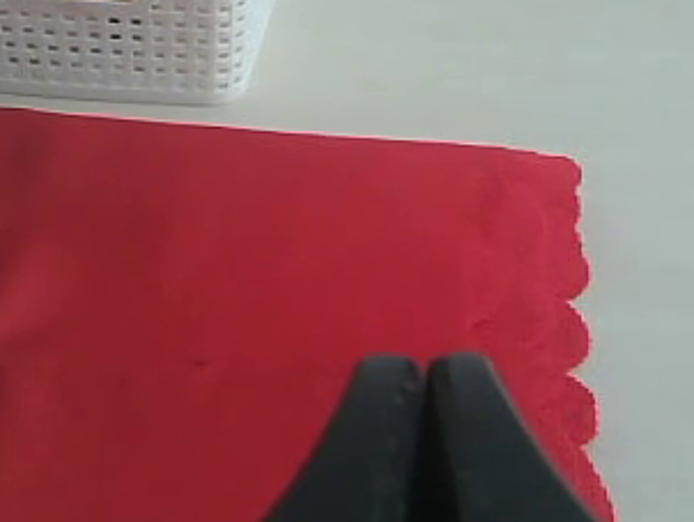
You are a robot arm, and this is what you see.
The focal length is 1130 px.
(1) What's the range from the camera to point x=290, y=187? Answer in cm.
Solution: 42.8
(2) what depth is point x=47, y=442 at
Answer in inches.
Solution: 13.3
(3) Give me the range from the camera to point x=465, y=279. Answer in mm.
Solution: 393
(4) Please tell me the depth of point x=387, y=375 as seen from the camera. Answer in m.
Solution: 0.111
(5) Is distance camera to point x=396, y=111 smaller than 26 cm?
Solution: No.
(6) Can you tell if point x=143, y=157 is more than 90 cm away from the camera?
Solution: No.
